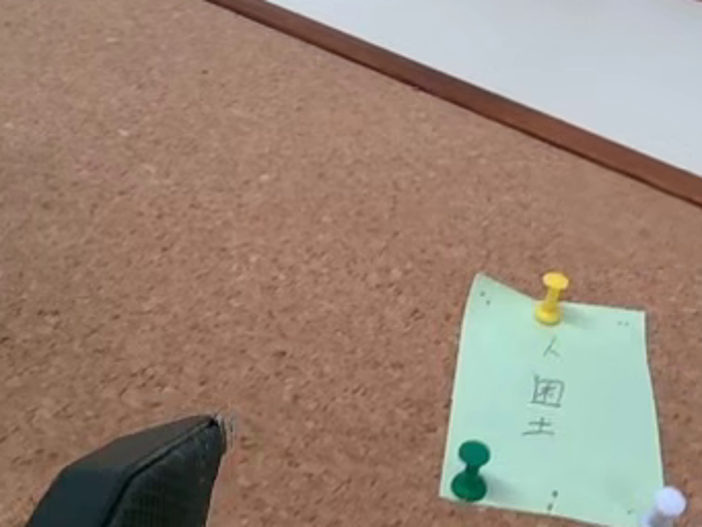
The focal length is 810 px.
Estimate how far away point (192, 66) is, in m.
0.31
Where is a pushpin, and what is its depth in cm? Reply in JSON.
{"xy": [548, 309], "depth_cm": 22.3}
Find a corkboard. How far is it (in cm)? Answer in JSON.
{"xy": [91, 206], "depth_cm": 23.5}
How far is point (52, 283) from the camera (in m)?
0.21
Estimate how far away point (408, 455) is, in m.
0.18
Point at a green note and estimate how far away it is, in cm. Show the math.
Pixel: (554, 398)
Edges: (452, 387), (656, 419)
Size in the image = √((656 - 452)² + (419 - 387)²) = 206 px
Real size ≈ 5.1 cm
Depth = focal length × real size / size in the image = 810 × 5.1 / 206 = 20.1 cm
